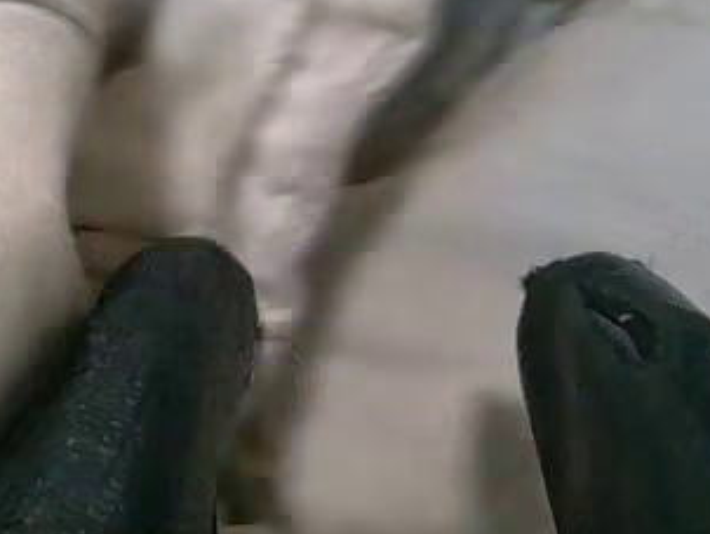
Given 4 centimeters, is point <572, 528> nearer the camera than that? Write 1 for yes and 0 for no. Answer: 0
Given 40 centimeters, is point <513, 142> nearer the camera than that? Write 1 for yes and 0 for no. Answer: 1
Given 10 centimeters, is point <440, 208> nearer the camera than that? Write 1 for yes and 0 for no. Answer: 0
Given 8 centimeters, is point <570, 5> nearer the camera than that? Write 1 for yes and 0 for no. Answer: 0
